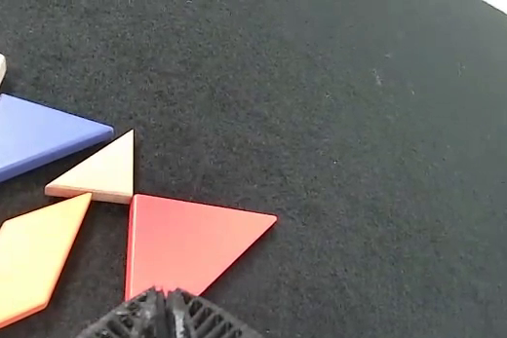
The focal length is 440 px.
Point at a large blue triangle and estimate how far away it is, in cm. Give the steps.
Pixel: (26, 141)
Endpoints: (10, 95), (39, 167)
Size in the image = sqrt((39 - 10)**2 + (167 - 95)**2) = 78 px
Real size ~ 3.2 cm
Depth = focal length * real size / size in the image = 440 * 3.2 / 78 = 18.1 cm
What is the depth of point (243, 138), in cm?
21.9
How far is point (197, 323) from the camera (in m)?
0.12
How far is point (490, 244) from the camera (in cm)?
24.9
